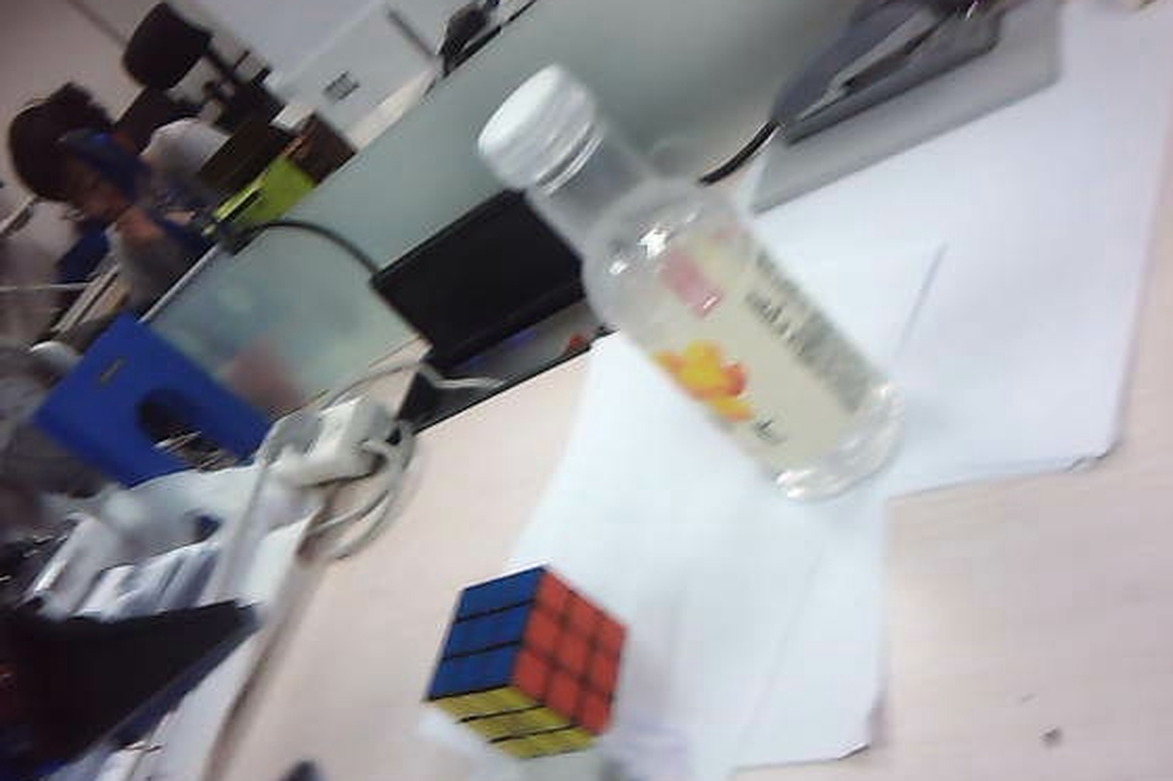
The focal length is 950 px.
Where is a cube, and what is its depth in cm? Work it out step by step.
Position in the image: (528, 658)
Edges: (454, 611), (610, 717)
Size in pixels = sqrt((610 - 454)**2 + (717 - 611)**2) = 189 px
Actual size ~ 8.4 cm
Depth = focal length * actual size / size in pixels = 950 * 8.4 / 189 = 42.2 cm
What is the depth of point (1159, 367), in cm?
32.8
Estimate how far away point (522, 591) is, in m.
0.411
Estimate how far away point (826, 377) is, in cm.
36.6
